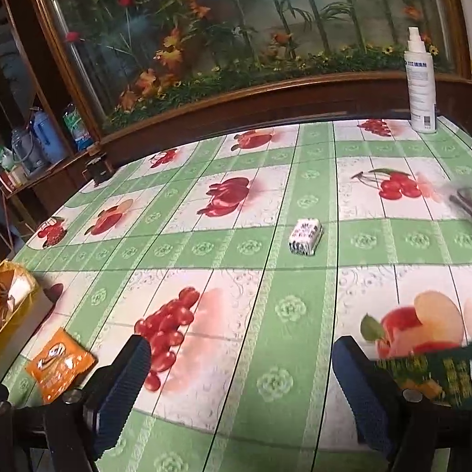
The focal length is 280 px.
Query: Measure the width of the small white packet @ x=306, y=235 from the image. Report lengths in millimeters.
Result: 24
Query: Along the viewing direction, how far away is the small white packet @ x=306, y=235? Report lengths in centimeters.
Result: 22.8
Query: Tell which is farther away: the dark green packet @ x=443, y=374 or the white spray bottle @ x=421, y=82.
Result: white spray bottle
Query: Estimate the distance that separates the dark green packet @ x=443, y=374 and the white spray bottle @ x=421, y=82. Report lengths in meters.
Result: 0.398
